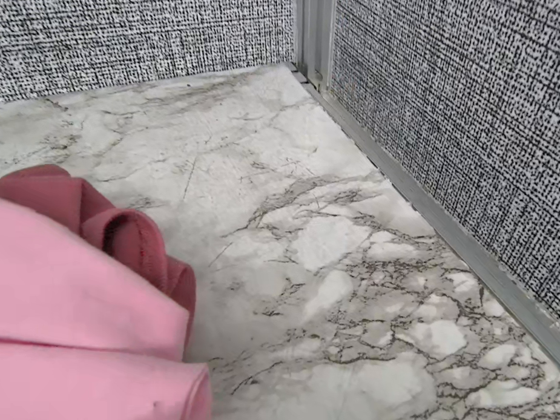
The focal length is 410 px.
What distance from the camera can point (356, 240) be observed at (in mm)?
275

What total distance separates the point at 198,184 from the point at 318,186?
9.1 cm

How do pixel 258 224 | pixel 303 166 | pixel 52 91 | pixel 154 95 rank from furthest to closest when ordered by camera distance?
pixel 52 91, pixel 154 95, pixel 303 166, pixel 258 224

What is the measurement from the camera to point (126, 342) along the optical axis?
0.153 meters

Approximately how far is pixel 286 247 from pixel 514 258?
0.615 feet

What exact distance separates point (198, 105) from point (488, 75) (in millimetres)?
256

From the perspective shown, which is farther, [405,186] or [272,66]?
[272,66]

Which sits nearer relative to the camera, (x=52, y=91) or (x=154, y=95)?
(x=154, y=95)

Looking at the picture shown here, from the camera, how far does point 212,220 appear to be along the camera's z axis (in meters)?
0.293

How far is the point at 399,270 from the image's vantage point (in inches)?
10.01

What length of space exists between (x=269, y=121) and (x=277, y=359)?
0.746 feet

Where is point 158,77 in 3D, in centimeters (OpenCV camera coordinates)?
(-12.6, -13.2, 48.2)

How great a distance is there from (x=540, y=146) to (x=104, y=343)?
0.279 m

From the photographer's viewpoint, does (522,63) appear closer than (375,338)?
No

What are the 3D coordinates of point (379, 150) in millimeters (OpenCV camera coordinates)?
(111, -60, 441)

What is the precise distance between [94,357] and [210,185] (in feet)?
0.621

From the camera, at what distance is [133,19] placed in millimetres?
448

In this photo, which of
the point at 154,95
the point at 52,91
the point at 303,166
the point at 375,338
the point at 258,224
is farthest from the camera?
the point at 52,91

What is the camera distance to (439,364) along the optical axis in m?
0.206

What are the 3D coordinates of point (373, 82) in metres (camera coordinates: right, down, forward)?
(0.102, -0.126, 0.435)

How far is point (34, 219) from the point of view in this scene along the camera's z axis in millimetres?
164

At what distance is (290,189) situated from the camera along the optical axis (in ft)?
1.039

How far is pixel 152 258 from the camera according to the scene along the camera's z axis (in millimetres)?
198
